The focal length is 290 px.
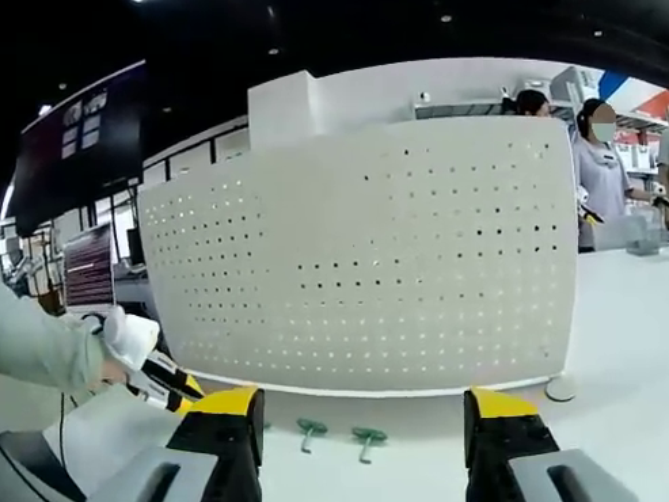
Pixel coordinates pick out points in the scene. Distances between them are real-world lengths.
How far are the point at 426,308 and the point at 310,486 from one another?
0.837 ft

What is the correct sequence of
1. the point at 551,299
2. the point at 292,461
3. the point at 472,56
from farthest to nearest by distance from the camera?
the point at 472,56 > the point at 551,299 > the point at 292,461

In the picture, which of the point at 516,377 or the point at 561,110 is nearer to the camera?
the point at 516,377

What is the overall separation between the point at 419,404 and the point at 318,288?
216 millimetres

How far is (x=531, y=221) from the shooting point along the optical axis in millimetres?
285

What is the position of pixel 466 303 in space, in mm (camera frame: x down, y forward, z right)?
(65, 326, 162)

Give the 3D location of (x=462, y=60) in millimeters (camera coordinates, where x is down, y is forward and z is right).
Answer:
(-2021, 2305, 1283)

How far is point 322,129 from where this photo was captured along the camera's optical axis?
283.7cm

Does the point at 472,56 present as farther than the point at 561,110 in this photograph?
Yes

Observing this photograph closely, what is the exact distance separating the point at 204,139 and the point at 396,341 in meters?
4.50

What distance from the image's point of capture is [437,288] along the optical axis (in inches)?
13.10

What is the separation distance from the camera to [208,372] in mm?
480

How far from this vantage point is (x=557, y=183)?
0.875 feet

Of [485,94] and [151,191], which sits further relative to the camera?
[485,94]

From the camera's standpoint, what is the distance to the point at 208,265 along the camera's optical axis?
427 mm

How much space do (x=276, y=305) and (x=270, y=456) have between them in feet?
0.69

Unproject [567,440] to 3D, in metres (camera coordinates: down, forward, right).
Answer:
(0.215, 0.188, 0.259)

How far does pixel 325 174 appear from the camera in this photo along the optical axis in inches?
13.67

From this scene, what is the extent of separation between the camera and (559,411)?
23.8cm

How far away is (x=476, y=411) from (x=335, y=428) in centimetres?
30.6

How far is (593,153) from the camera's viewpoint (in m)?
0.94

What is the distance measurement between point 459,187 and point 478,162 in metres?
0.04

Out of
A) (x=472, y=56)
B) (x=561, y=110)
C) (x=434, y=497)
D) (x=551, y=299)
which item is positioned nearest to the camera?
(x=434, y=497)
